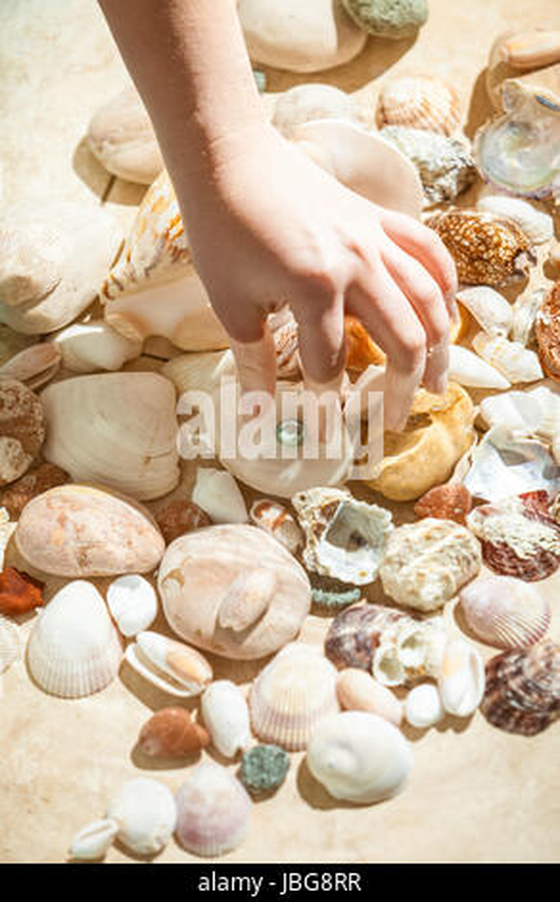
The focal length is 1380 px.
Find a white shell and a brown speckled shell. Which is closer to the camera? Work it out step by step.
White shell: at (359, 757), depth: about 60.8 cm
Brown speckled shell: at (484, 246), depth: about 75.0 cm
Depths: 60.8 < 75.0
Closer to the camera: white shell
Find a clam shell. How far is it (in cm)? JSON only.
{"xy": [73, 643], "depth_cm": 64.5}
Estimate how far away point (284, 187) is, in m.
0.588
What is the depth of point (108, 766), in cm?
63.0
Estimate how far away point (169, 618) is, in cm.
65.6
